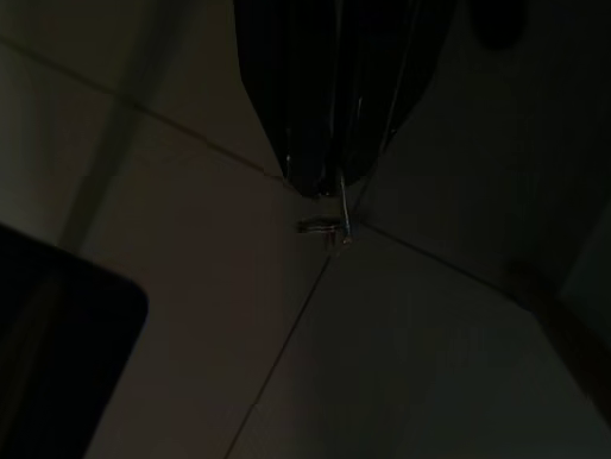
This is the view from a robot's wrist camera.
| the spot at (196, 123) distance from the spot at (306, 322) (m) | 0.339 |
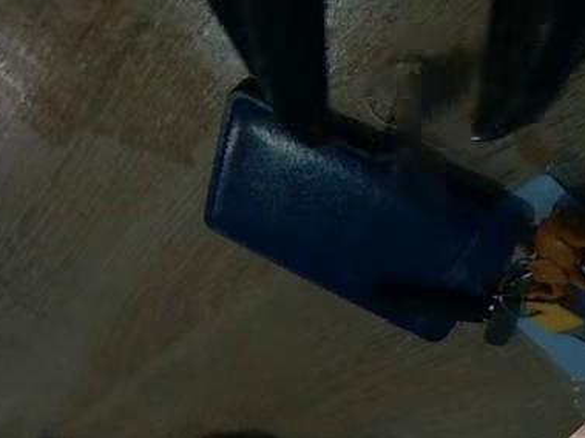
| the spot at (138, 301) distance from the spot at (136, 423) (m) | 0.167 |
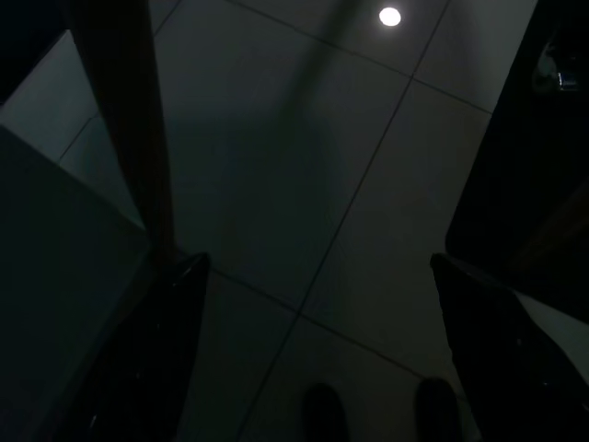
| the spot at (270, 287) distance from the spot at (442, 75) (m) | 0.628 |
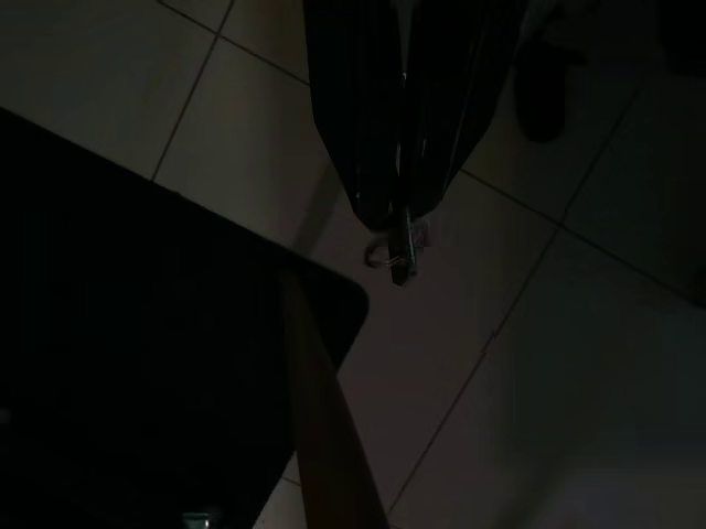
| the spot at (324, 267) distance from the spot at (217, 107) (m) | 0.289 |
